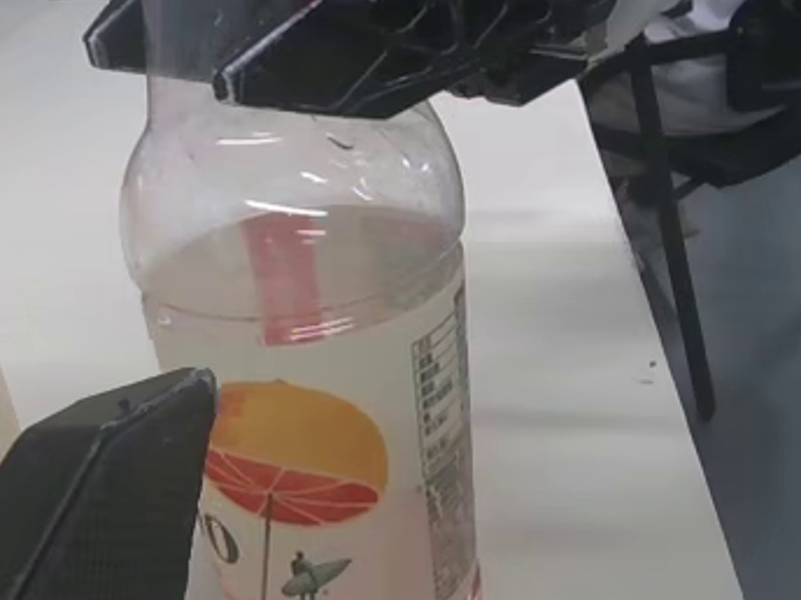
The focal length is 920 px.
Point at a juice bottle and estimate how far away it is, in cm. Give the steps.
Pixel: (292, 243)
Opposite edges: (127, 250), (459, 236)
Apparent span = sqrt((459 - 127)^2 + (250 - 236)^2) = 332 px
Physical span: about 5.8 cm
Depth = focal length * physical span / apparent span = 920 * 5.8 / 332 = 16.1 cm
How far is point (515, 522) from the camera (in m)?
0.263
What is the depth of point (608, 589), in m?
0.242
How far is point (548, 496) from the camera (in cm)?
27.1
